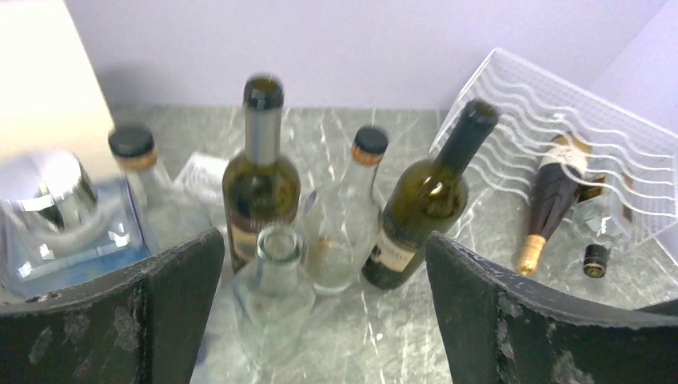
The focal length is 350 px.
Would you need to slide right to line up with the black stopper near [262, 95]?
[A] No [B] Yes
A
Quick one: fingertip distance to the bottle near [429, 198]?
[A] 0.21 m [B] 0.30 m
A
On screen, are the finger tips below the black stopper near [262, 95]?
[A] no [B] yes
B
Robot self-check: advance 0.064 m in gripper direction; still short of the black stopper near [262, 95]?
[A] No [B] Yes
B
